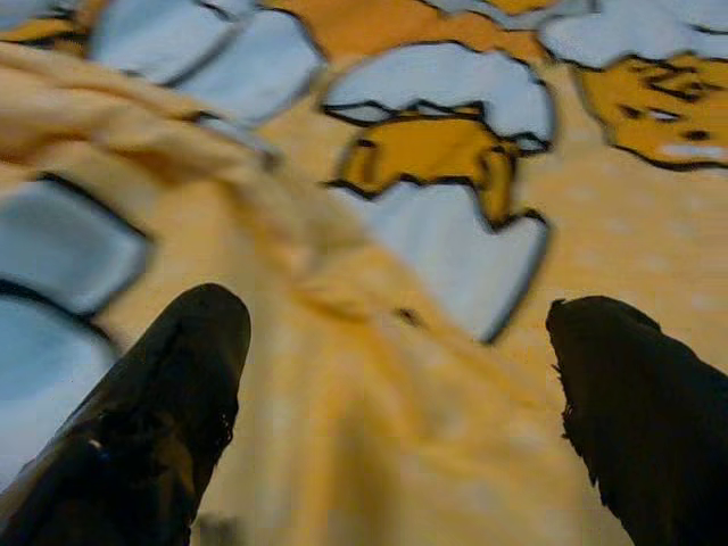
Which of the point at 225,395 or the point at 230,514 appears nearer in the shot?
the point at 225,395

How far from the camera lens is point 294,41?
1.090ft

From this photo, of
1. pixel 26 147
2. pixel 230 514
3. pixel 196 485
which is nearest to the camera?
pixel 196 485

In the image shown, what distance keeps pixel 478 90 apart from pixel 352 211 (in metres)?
0.14

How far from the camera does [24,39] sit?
307mm

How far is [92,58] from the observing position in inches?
12.18

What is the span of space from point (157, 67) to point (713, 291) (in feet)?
1.13

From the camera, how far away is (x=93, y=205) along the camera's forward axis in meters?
0.17

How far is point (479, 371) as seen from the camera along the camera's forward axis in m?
0.18

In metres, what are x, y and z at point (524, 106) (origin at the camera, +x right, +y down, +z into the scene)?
(0.104, -0.104, 0.294)

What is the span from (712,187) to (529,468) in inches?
7.95

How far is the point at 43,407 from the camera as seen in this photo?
131mm

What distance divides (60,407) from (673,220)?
11.03 inches

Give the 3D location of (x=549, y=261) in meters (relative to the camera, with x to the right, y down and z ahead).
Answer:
(0.093, -0.004, 0.227)

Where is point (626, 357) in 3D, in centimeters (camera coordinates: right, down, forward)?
(4.4, 1.5, 7.7)

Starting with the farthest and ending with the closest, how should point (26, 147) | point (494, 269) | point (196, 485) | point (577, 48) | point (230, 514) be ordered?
point (577, 48), point (494, 269), point (26, 147), point (230, 514), point (196, 485)

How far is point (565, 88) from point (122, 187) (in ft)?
0.91

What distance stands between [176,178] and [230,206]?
0.084ft

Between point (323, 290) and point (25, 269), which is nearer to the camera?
point (25, 269)

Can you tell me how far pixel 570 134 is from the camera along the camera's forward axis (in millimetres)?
280

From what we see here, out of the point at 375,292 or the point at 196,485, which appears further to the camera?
the point at 375,292

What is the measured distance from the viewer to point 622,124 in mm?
288

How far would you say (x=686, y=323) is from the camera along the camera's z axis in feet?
0.67
